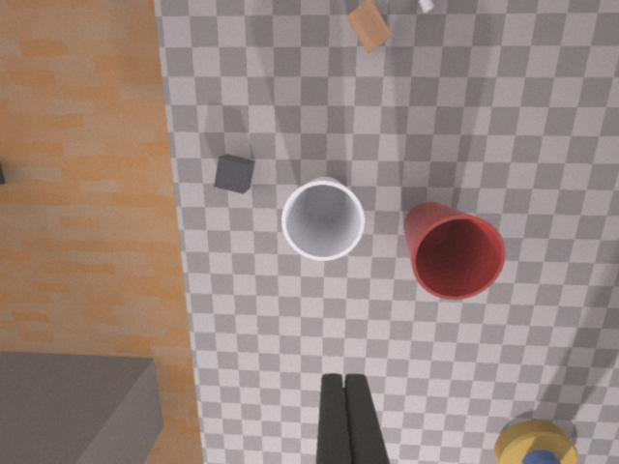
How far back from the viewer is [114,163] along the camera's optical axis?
121.8 centimetres

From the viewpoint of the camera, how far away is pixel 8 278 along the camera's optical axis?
4.518ft

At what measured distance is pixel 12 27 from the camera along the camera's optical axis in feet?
3.637

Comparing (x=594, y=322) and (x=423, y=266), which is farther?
(x=594, y=322)

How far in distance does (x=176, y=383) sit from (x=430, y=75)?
1526 mm

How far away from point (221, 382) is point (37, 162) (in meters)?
1.211

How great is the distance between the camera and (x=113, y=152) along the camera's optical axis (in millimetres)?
1206

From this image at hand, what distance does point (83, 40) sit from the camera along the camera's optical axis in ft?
3.632

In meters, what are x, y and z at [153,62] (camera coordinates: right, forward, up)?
(-0.483, 1.114, 0.524)

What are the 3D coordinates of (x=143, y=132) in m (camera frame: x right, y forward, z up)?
(-0.543, 1.181, 0.325)

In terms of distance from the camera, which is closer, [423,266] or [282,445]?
[423,266]

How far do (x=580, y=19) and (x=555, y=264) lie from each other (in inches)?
9.00

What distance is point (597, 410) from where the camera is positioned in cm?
42.9

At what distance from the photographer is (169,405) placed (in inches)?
59.64

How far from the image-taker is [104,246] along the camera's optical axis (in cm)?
131.3

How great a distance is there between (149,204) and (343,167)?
1.071 meters

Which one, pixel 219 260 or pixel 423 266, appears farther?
pixel 219 260
